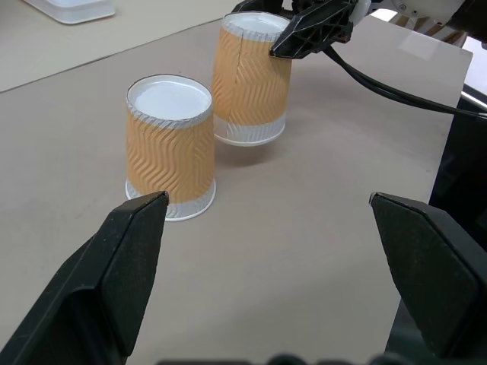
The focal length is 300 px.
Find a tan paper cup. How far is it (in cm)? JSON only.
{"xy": [170, 125], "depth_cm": 17.2}
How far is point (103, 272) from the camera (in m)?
0.06
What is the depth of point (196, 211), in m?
0.22
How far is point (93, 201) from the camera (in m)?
0.22
